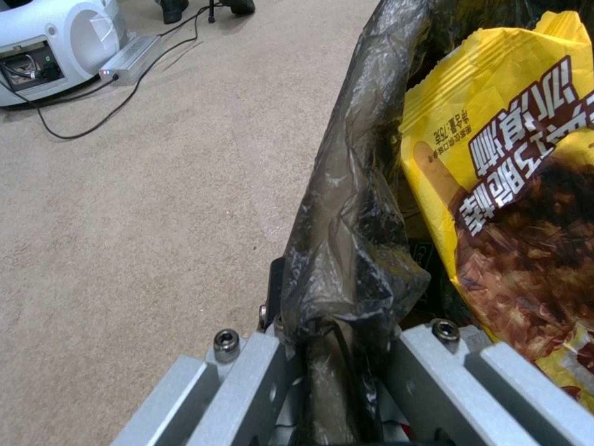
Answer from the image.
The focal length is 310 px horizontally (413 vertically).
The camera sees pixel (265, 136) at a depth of 0.866 meters.
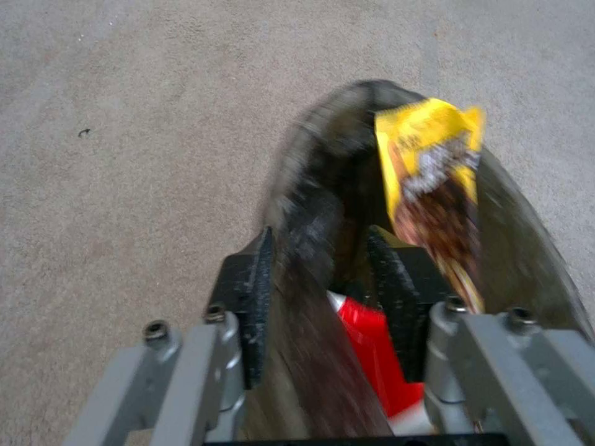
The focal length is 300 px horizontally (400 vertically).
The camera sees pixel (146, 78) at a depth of 0.593 meters.
